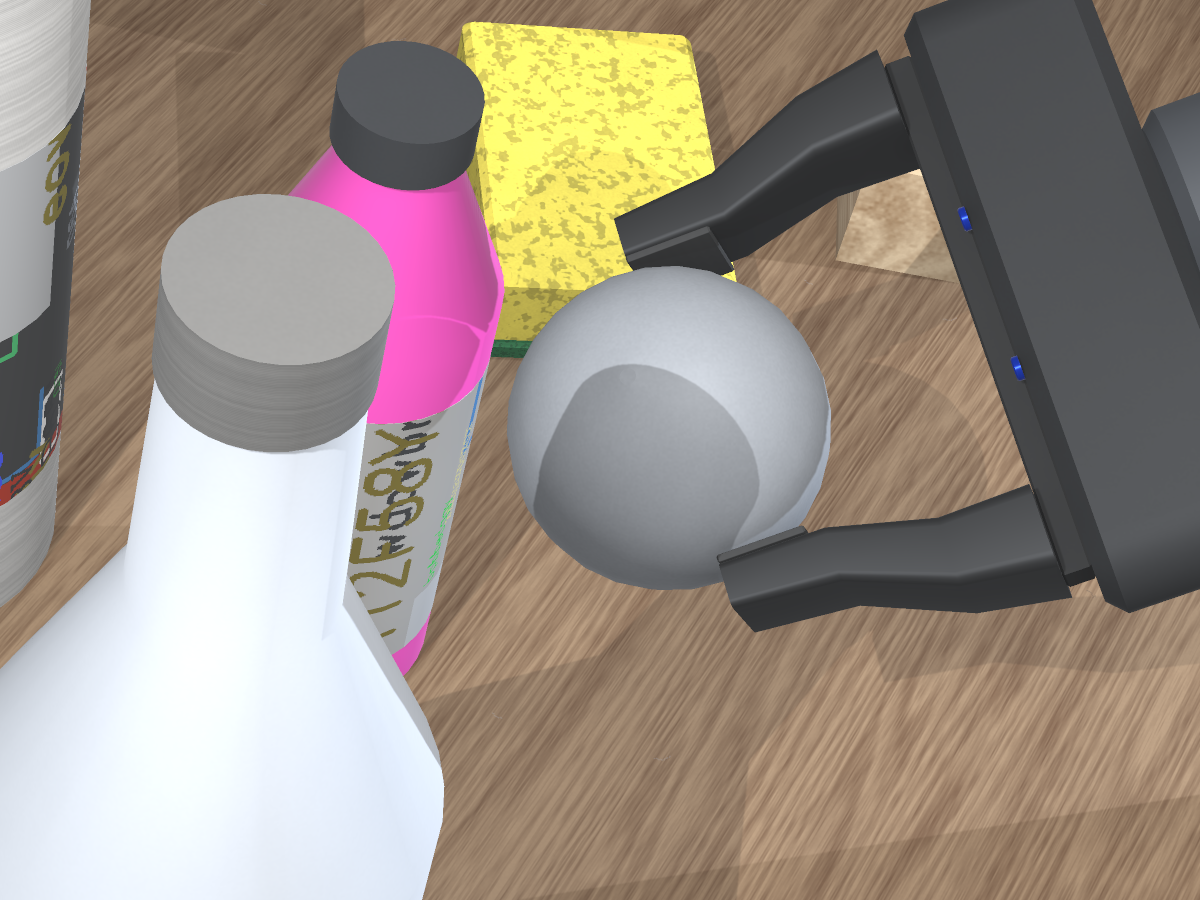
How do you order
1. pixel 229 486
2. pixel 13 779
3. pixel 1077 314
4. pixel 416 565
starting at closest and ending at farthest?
1. pixel 229 486
2. pixel 13 779
3. pixel 1077 314
4. pixel 416 565

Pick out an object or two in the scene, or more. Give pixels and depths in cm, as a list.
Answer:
- ball (667, 426): 56.7 cm

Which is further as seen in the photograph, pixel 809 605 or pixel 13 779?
pixel 809 605

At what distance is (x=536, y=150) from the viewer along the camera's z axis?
0.793 meters

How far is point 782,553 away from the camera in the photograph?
57.3cm

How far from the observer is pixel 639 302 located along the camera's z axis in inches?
22.78

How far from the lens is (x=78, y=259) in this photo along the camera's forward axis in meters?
0.777

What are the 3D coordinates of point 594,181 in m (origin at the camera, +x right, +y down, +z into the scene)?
(-0.001, -0.073, 0.789)

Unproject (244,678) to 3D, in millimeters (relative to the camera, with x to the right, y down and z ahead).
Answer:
(-50, 32, 411)

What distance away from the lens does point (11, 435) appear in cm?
65.3

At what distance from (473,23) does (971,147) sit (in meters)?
0.266

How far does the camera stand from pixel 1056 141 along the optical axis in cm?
58.2

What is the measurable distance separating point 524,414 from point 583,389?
0.018 meters

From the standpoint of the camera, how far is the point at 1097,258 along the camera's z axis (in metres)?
0.572

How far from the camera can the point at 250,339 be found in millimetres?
365

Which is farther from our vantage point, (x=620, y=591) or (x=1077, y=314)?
(x=620, y=591)

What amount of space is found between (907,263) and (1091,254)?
0.257 metres

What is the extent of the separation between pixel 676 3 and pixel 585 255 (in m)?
0.150
